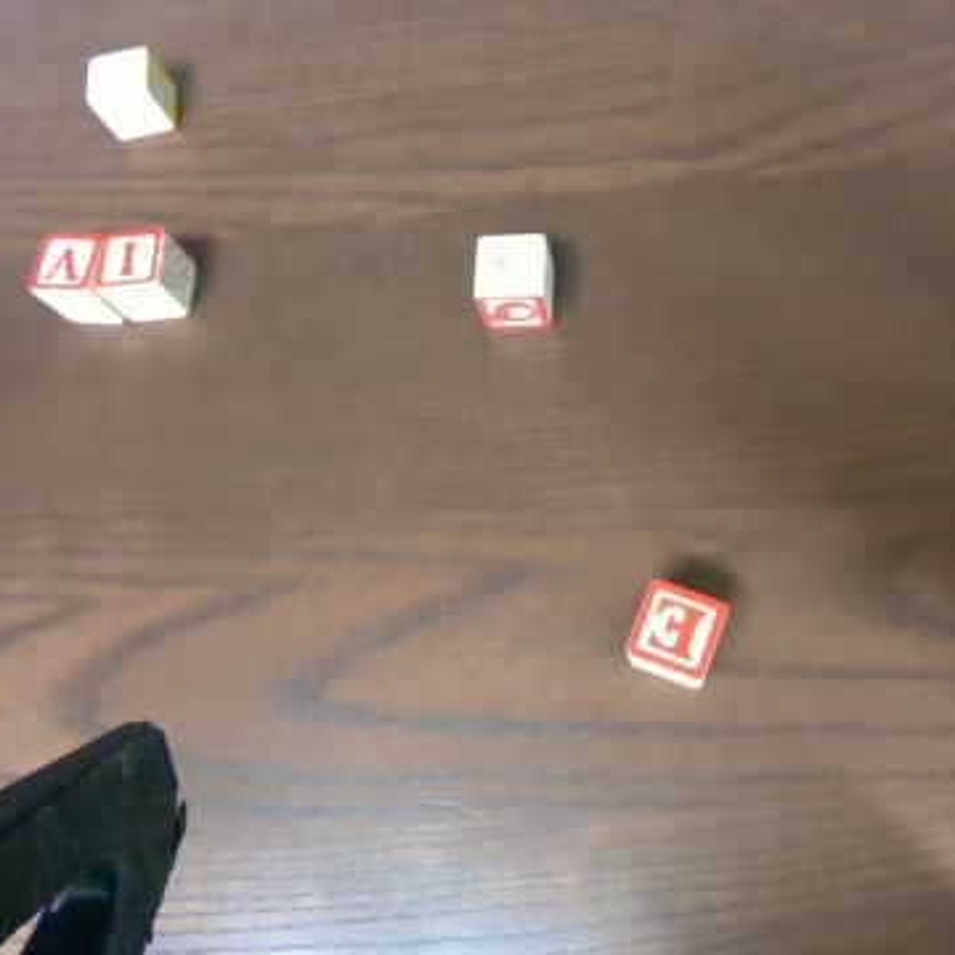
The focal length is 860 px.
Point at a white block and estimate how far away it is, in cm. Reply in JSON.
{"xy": [131, 91], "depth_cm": 42.7}
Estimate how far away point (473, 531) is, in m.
0.363
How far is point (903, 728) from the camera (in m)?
0.322
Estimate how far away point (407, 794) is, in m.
0.331
